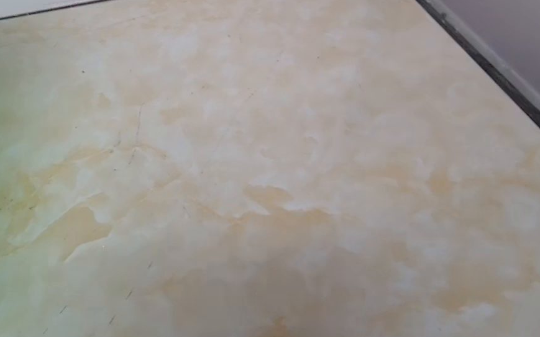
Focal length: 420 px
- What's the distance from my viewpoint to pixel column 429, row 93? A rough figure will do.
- Close to 12 in.
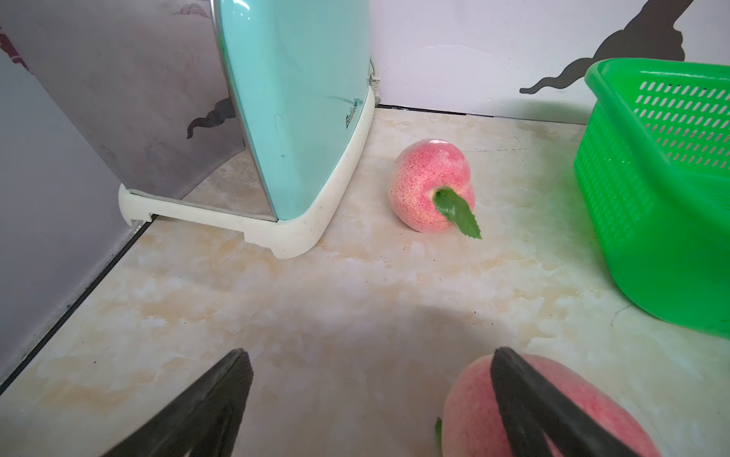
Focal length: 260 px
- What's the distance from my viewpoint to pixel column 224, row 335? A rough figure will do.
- Close to 7 in.
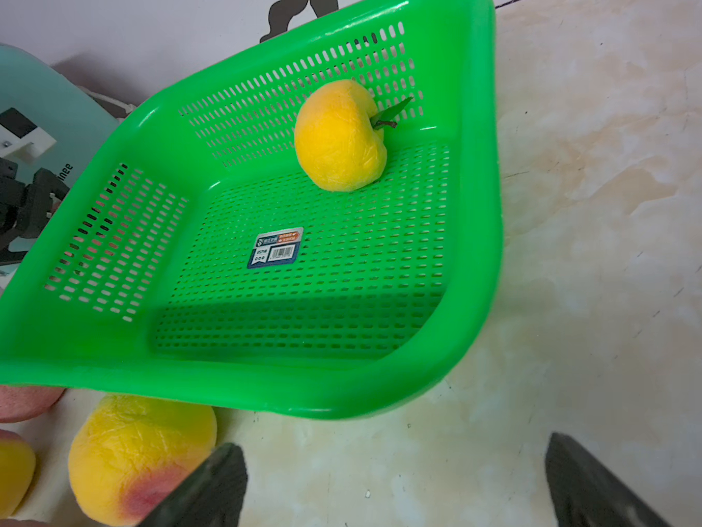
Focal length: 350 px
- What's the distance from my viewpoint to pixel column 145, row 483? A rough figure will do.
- Close to 9 in.
